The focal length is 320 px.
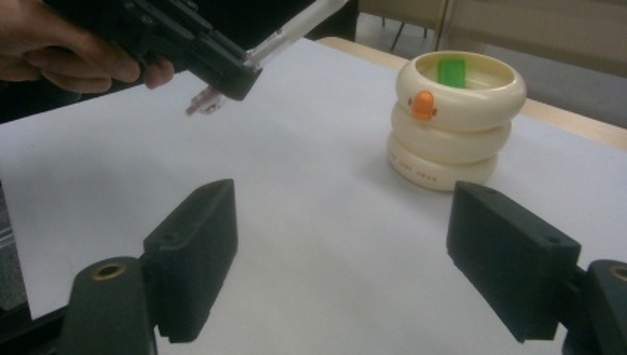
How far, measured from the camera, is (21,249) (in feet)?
0.847

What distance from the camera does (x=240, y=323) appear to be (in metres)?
0.210

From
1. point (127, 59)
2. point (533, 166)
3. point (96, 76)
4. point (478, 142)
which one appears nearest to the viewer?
point (127, 59)

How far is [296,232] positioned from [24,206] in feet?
0.838

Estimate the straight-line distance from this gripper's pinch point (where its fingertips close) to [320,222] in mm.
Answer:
163

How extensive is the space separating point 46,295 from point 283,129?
10.25 inches

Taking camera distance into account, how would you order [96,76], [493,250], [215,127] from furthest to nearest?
[215,127]
[96,76]
[493,250]

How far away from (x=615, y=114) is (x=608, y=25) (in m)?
0.677

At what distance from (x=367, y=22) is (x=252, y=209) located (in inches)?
112.46

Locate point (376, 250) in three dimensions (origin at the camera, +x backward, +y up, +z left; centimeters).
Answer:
(-25.0, -5.7, -4.9)

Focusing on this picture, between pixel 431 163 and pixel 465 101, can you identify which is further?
pixel 431 163

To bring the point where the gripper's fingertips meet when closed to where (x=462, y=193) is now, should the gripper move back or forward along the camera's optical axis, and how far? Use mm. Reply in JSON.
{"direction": "back", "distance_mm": 21}

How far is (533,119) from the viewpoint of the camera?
1.399 ft

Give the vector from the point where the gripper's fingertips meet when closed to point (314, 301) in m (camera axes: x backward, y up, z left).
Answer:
(-0.108, -0.078, 0.008)

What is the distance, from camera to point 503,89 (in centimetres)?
23.8

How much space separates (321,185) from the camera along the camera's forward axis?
1.009ft

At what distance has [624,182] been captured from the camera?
0.302 meters

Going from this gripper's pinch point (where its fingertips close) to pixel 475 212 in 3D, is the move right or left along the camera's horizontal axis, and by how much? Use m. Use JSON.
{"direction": "right", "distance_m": 0.035}

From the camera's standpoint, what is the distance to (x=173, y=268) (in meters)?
0.066

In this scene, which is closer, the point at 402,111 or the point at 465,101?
the point at 465,101

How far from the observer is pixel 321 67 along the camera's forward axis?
514 mm

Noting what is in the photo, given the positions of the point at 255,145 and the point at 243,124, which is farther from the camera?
the point at 243,124

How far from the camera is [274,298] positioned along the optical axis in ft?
0.729

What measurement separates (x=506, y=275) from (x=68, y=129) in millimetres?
477

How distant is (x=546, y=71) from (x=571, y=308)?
2528 millimetres

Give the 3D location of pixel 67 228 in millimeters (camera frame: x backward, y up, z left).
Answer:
(-274, -44, 211)

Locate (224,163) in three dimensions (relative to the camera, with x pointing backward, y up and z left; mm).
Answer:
(-337, 15, 93)
